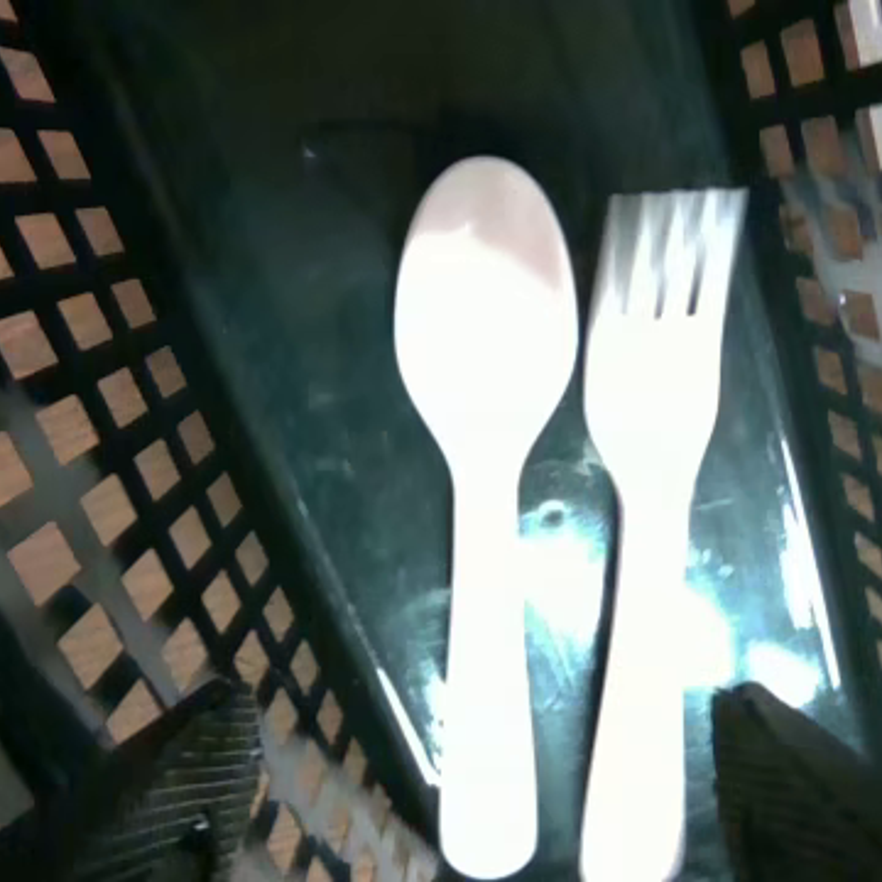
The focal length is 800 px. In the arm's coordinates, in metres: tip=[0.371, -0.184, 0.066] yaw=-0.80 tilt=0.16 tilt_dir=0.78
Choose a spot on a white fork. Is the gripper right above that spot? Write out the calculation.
White fork: at (670, 243)
Spot straight below the gripper: (468, 518)
Gap right in the picture ≈ 0.035 m
Gap up in the picture ≈ 0.054 m
Picture right, in the arm's axes = (cos(yaw), sin(yaw)) = (cos(-0.80), sin(-0.80)) = (0.697, -0.717)
Picture up, in the arm's axes = (-sin(yaw), cos(yaw)) = (0.717, 0.697)
Move = gap right · picture right + gap up · picture up = 0.035 · (0.697, -0.717) + 0.054 · (0.717, 0.697) = (0.063, 0.013) m
Goal = tip + move = (0.371, -0.184) + (0.063, 0.013) = (0.434, -0.171) m
Distance to move = √(0.063² + 0.013²) = 0.064 m
Lined up (within 0.02 m)? 0.064 ≥ 0.02, so no
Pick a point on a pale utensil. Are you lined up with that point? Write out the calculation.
Pale utensil: at (483, 297)
Spot straight below the gripper: (468, 518)
Gap right in the picture ≈ 0.002 m
Gap up in the picture ≈ 0.044 m
Picture right, in the arm's axes = (cos(yaw), sin(yaw)) = (cos(-0.80), sin(-0.80)) = (0.697, -0.717)
Picture up, in the arm's axes = (-sin(yaw), cos(yaw)) = (0.717, 0.697)
Move = gap right · picture right + gap up · picture up = 0.002 · (0.697, -0.717) + 0.044 · (0.717, 0.697) = (0.033, 0.029) m
Goal = tip + move = (0.371, -0.184) + (0.033, 0.029) = (0.404, -0.155) m
Distance to move = √(0.033² + 0.029²) = 0.044 m
Lined up (within 0.02 m)? 0.044 ≥ 0.02, so no
